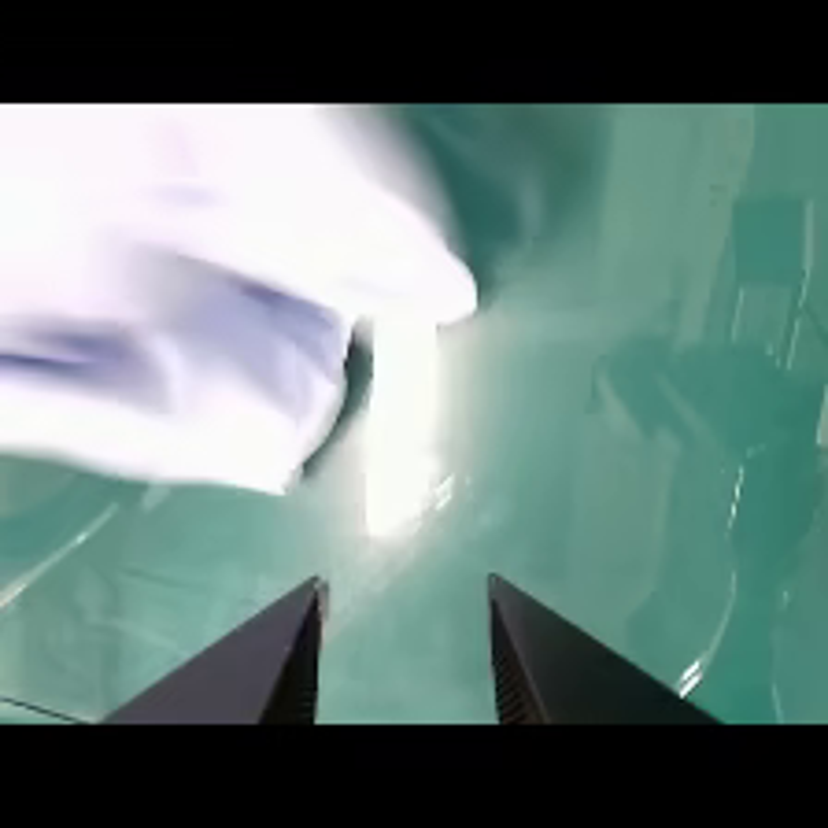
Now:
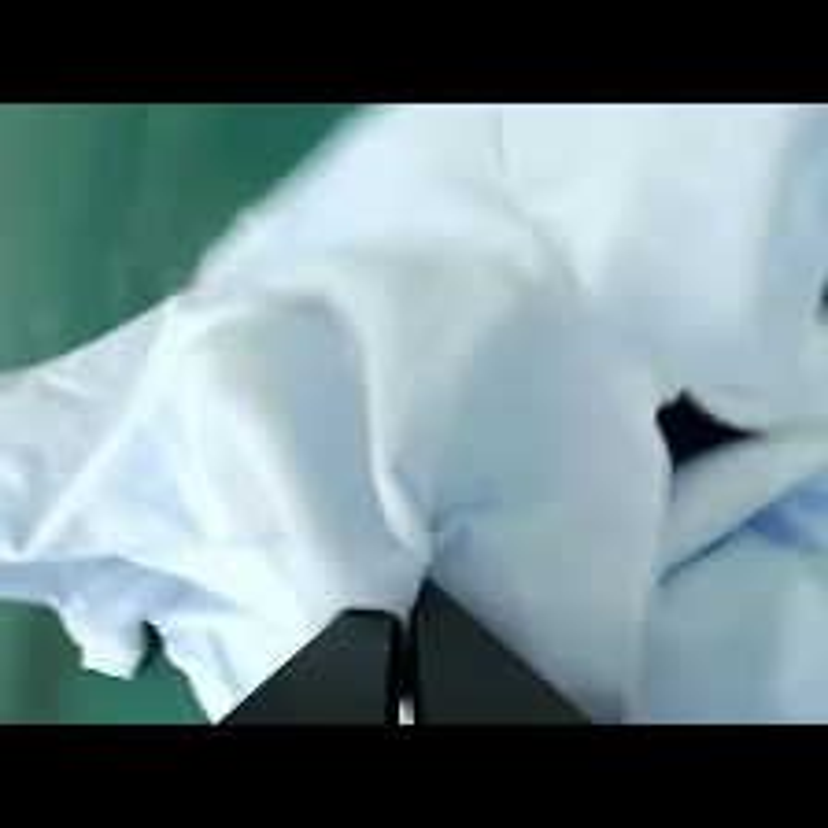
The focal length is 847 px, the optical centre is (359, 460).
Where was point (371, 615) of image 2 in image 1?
on the gripper
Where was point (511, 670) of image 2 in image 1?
on the gripper
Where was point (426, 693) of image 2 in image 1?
on the gripper
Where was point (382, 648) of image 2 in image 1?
on the gripper
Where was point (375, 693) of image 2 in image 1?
on the gripper
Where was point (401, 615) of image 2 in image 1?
on the gripper
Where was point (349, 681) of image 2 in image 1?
on the gripper
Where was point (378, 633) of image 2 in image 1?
on the gripper
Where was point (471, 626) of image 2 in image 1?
on the gripper
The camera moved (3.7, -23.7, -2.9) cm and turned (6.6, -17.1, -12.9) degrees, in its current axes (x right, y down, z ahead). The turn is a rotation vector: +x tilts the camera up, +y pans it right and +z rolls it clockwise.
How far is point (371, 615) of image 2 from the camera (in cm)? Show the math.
Match in image 1: it moves with the camera, so can't triangulate
Depth ≈ 14.1 cm
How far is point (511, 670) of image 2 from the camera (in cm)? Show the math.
Match in image 1: it moves with the camera, so can't triangulate
Depth ≈ 12.0 cm
